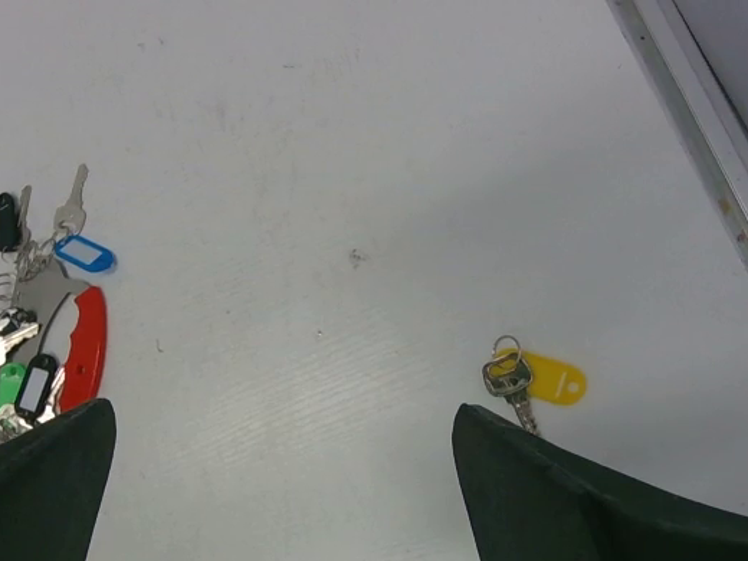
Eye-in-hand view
[request] Of the two ends of the x-interval covering the yellow key near <528, 379> and the keys near <23, 317>, which, right or left, is set by the yellow key near <528, 379>?
[reply] Right.
[request] To slide the yellow key near <528, 379> away from the keys near <23, 317>, which way should I push it, left or right, from the camera's view?
[reply] Right.
